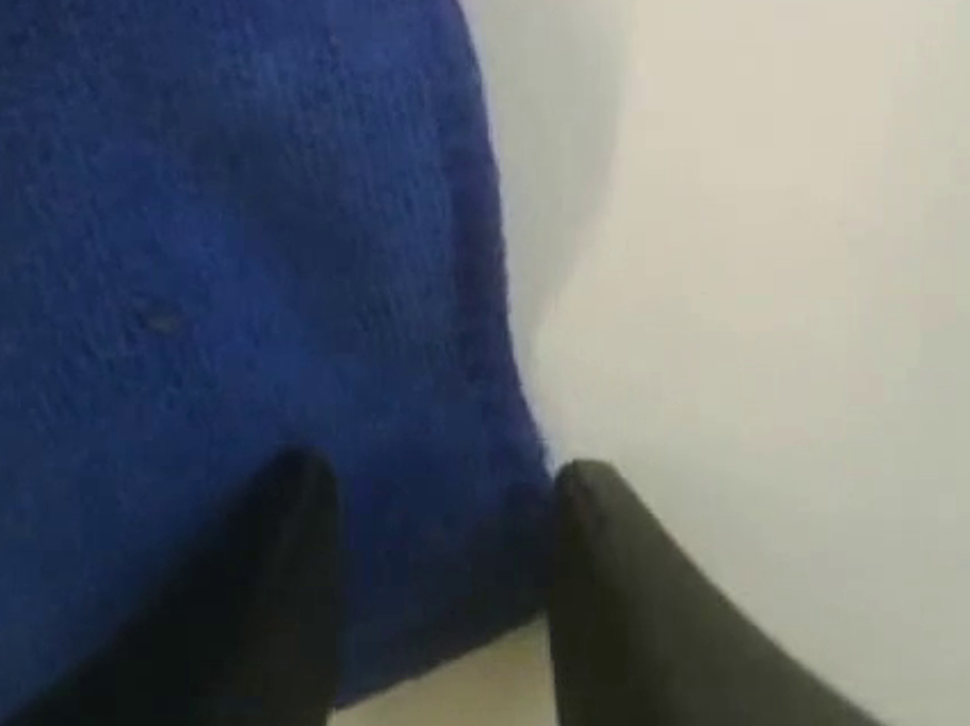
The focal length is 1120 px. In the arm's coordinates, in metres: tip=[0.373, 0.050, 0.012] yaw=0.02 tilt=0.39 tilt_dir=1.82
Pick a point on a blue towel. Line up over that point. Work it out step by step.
Blue towel: pixel (108, 174)
Where the gripper would land: (437, 543)
Gap right in the image ≈ -0.031 m
Gap up in the image ≈ 0.038 m
Image right, in the arm's axes = (cos(yaw), sin(yaw)) = (cos(0.02), sin(0.02)) = (1.000, 0.020)
Image up, in the arm's axes = (-sin(yaw), cos(yaw)) = (-0.020, 1.000)
Move = gap right · image right + gap up · image up = -0.031 · (1.000, 0.020) + 0.038 · (-0.020, 1.000) = (-0.032, 0.037) m
New position = tip + move = (0.373, 0.050) + (-0.032, 0.037) = (0.341, 0.087) m
Length of the move = √((-0.032)² + 0.037²) = 0.049 m
Lined up before moving (within 0.02 m)? 0.049 ≥ 0.02, so no
